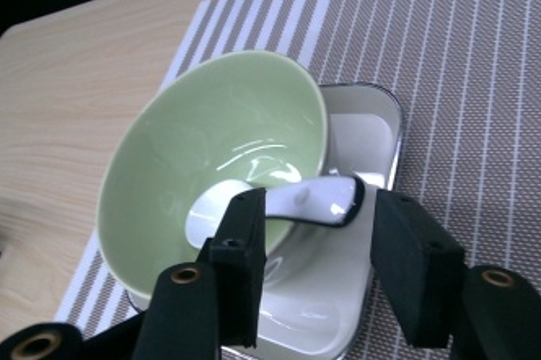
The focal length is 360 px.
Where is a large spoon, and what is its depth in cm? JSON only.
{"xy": [320, 201], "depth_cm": 11.0}
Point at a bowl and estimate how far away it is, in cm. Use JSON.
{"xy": [233, 124], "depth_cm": 20.1}
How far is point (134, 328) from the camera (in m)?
0.066
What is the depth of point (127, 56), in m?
0.380
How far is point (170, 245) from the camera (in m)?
0.186
